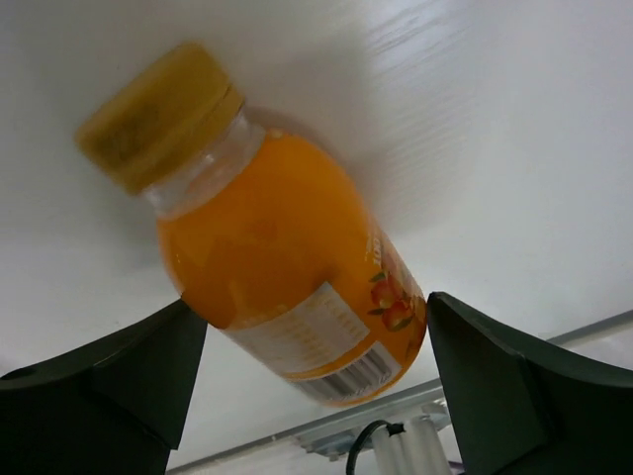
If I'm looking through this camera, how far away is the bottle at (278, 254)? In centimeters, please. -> 9.7 centimeters
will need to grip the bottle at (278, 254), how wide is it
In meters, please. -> 0.058 meters
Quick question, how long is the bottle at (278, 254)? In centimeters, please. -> 12.6 centimeters
